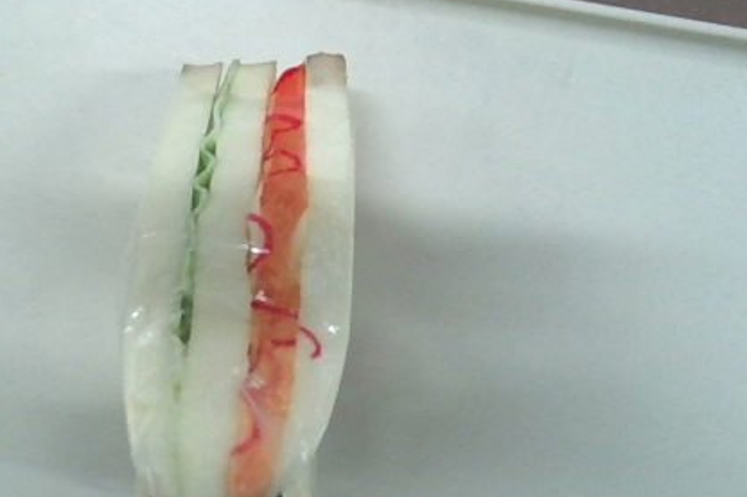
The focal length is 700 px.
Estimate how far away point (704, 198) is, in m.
0.24
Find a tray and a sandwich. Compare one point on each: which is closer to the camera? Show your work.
Tray: at (559, 248), depth ≈ 24.7 cm
Sandwich: at (245, 320), depth ≈ 14.1 cm
Depths: 14.1 < 24.7
Closer: sandwich
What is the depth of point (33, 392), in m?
0.26
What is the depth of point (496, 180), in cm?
24.0
